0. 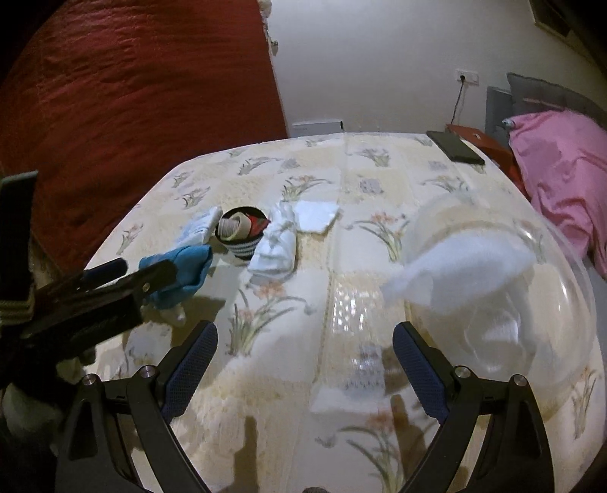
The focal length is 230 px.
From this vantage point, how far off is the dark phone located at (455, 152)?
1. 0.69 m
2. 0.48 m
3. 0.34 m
3
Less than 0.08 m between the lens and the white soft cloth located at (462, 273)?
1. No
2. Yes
1
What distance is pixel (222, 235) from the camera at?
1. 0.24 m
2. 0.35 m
1
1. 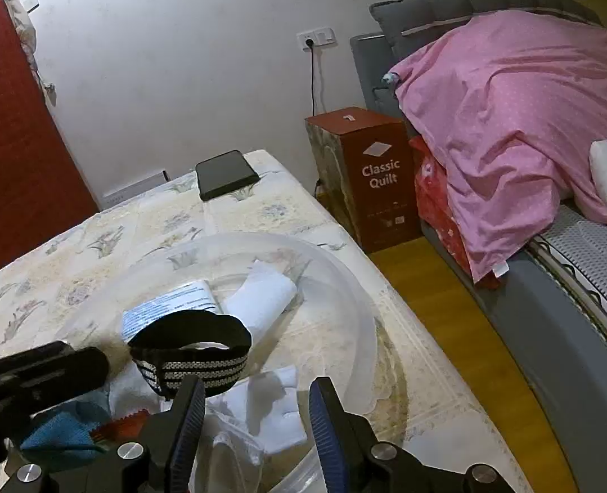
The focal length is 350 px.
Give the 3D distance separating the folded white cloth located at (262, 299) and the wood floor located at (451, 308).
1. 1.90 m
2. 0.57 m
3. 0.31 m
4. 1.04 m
4
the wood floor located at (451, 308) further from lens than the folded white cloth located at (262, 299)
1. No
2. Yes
2
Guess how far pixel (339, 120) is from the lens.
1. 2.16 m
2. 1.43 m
2
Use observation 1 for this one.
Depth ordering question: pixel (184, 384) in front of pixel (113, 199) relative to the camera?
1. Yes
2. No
1
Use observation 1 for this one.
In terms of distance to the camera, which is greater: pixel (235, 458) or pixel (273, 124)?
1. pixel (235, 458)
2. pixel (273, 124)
2
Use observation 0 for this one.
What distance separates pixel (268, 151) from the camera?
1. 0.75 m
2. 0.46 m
2
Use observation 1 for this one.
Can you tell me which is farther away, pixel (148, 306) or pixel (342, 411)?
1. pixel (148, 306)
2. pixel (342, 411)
1
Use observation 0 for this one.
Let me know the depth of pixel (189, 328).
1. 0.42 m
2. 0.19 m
2
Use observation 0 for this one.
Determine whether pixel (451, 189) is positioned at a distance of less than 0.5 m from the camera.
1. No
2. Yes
2
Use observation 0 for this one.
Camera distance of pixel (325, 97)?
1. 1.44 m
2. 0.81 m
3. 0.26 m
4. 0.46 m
1
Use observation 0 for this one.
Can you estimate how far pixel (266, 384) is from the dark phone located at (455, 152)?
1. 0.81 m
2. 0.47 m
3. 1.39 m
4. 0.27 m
2
